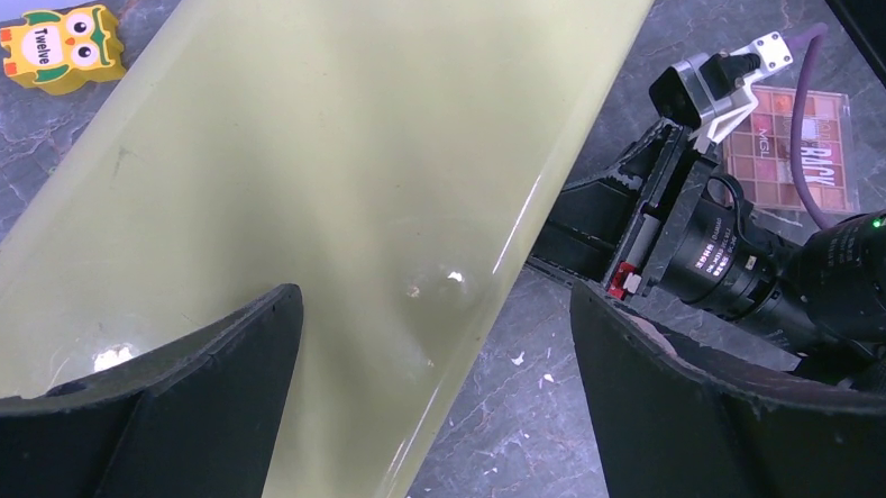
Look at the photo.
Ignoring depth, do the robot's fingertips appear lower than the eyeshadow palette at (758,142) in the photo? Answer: yes
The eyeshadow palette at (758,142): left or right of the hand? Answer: right
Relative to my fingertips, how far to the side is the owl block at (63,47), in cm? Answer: 25.5cm left
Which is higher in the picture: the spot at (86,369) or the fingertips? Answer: the fingertips
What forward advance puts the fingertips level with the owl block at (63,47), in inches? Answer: 9.0in
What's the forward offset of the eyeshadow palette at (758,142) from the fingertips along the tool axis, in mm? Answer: 219mm
